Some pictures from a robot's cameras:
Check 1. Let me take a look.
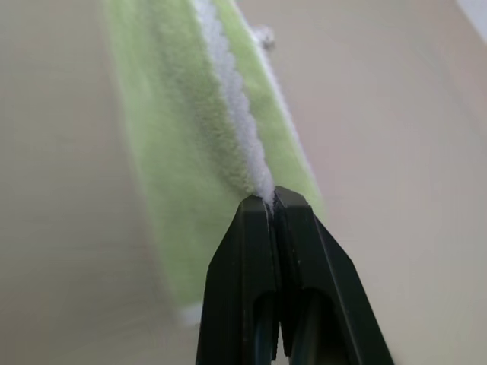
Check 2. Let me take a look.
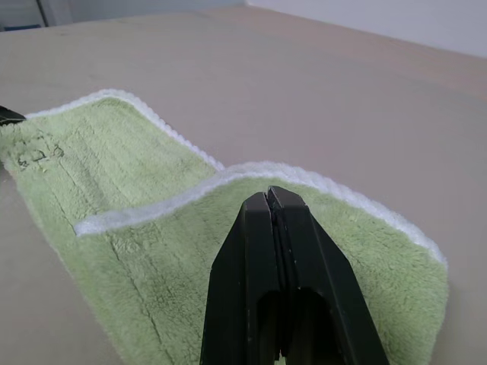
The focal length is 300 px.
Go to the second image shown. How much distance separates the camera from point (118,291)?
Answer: About 10.2 centimetres
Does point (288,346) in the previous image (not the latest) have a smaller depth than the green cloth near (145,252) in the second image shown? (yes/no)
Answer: Yes
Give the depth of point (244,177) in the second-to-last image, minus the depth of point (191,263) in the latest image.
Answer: -2.1 centimetres
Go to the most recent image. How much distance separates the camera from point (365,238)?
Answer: About 11.1 centimetres
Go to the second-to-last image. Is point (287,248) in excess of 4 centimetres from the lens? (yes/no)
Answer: Yes
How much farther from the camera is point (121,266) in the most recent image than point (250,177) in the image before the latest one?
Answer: 2.2 centimetres
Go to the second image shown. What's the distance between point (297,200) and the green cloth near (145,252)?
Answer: About 6.5 centimetres
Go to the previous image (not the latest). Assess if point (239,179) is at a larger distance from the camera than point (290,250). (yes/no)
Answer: Yes
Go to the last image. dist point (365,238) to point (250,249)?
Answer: About 6.4 centimetres
